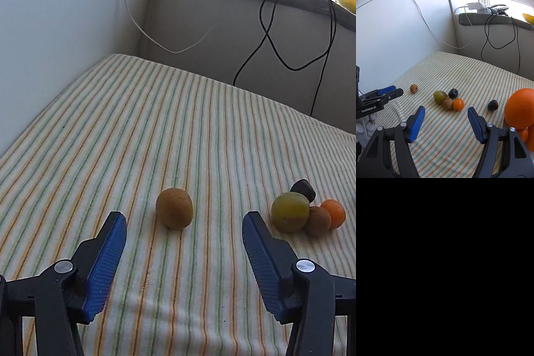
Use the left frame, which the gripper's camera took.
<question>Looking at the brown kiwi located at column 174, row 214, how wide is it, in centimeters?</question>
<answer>2.5</answer>
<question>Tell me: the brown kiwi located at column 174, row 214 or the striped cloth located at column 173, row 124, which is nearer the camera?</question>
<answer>brown kiwi</answer>
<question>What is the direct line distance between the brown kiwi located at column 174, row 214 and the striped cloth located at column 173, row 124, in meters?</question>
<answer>0.118</answer>
